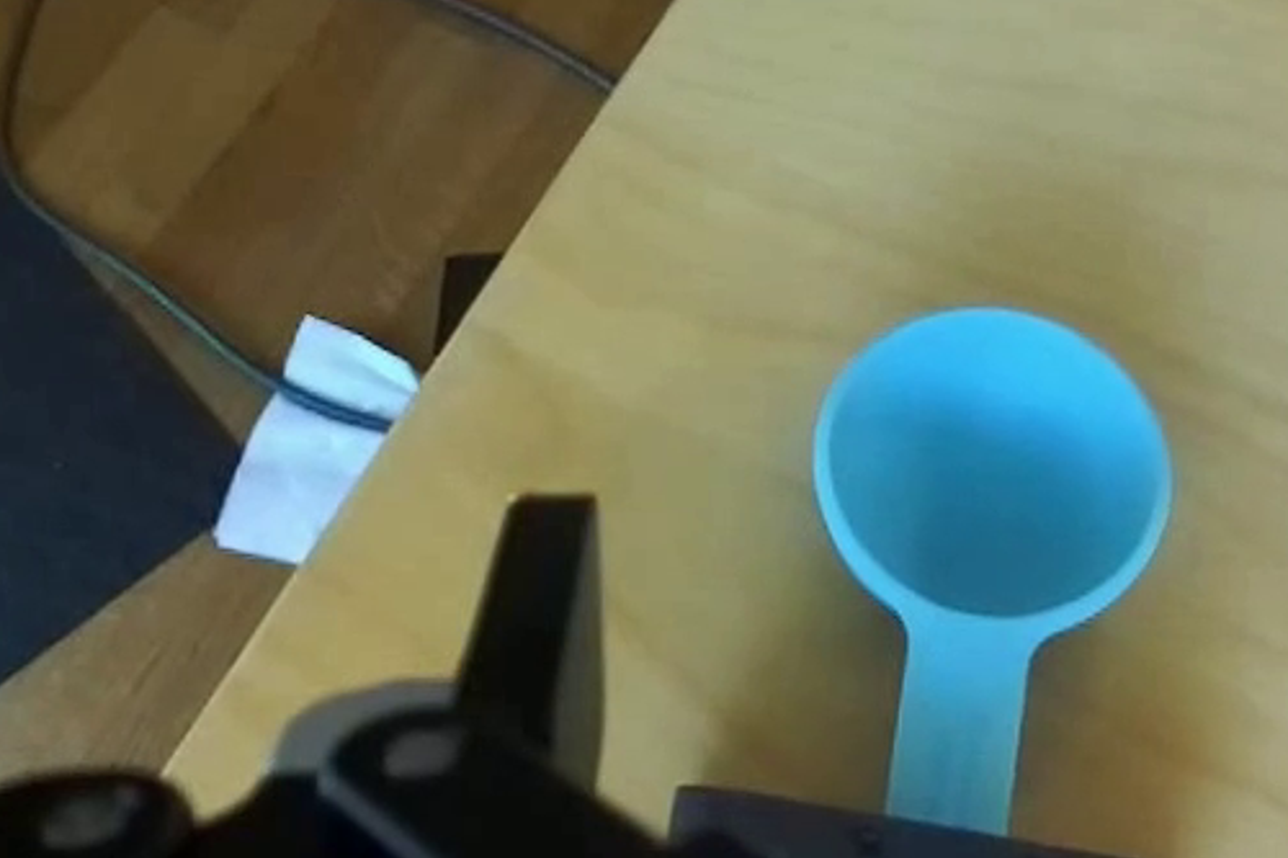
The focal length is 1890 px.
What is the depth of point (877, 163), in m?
0.442
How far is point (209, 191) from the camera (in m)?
1.282
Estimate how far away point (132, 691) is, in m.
1.143
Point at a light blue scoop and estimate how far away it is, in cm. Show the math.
Location: (995, 459)
Endpoints: (871, 594), (1162, 529)
Size in pixels = √((1162 - 871)² + (594 - 529)²) = 298 px
Actual size ≈ 5.9 cm
Depth = focal length × actual size / size in pixels = 1890 × 5.9 / 298 = 37.4 cm
